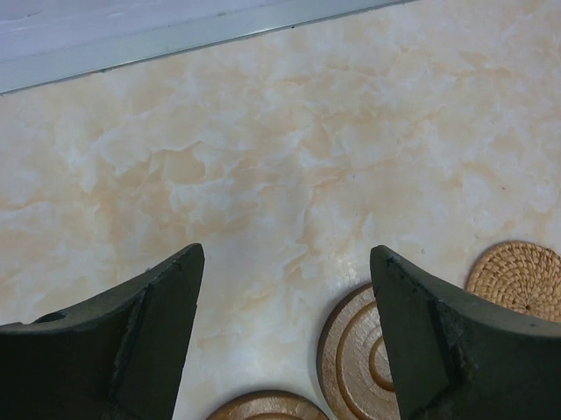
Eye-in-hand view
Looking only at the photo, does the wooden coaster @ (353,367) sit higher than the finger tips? No.
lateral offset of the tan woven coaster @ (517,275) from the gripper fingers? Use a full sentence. I need to move sideways to line up with the tan woven coaster @ (517,275), and the move is 18.1 cm right.
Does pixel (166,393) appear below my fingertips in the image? Yes.
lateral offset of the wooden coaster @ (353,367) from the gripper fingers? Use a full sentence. I need to move sideways to line up with the wooden coaster @ (353,367), and the move is 4.5 cm right.
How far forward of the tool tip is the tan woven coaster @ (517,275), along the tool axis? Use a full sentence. The forward distance from the fingertips along the approach axis to the tan woven coaster @ (517,275) is 5.3 cm.
